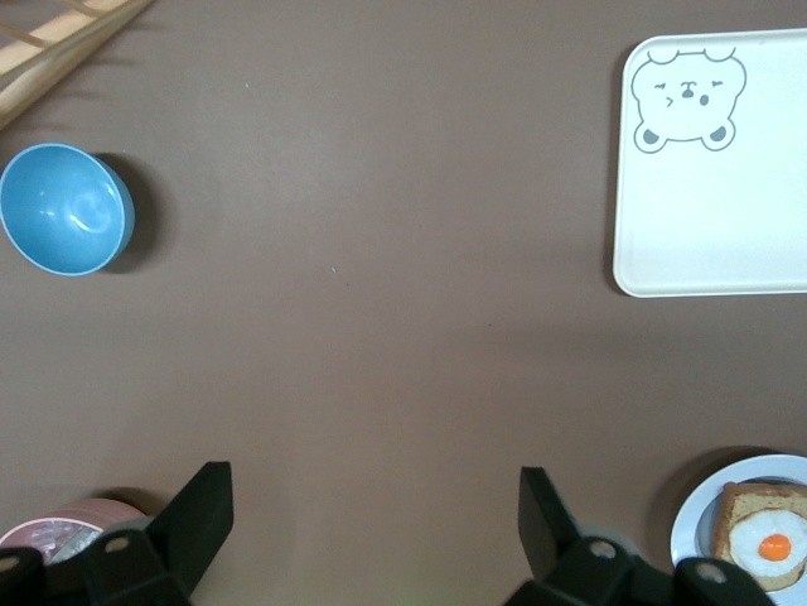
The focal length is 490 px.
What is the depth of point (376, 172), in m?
0.534
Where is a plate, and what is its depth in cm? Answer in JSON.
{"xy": [713, 126], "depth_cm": 51.0}
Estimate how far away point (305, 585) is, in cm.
65.0
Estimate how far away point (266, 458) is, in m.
0.612
